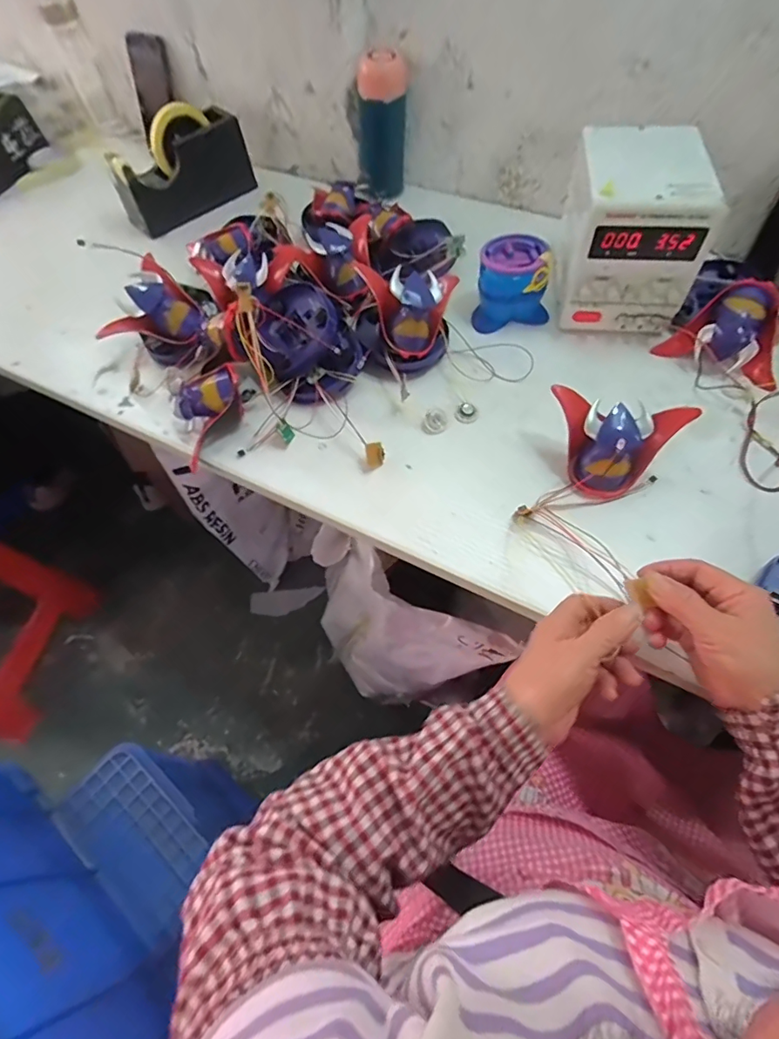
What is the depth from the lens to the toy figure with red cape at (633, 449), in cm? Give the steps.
Opposite edges: (562, 412), (702, 412)
True span parallel to the image plane ≈ 13.6 cm
Apparent span = 702 − 562 = 140 px
Focal length ≈ 500 px
Distance from the camera = focal length × true span / apparent span = 500 × 13.6 / 140 = 48.6 cm
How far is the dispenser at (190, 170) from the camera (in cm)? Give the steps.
Opposite edges: (116, 192), (241, 129)
True span parallel to the image plane ≈ 20.9 cm
Apparent span = √((241 − 116)² + (192 − 129)²) = 140 px
Distance from the camera = focal length × true span / apparent span = 500 × 20.9 / 140 = 74.6 cm
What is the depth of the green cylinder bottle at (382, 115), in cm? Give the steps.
Opposite edges: (382, 50), (382, 199)
True span parallel to the image plane ≈ 21.6 cm
Apparent span = 199 − 50 = 149 px
Distance from the camera = focal length × true span / apparent span = 500 × 21.6 / 149 = 72.5 cm
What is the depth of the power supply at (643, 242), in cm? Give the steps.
Opposite edges: (647, 126), (647, 333)
True span parallel to the image plane ≈ 24.2 cm
Apparent span = 333 − 126 = 207 px
Distance from the camera = focal length × true span / apparent span = 500 × 24.2 / 207 = 58.5 cm
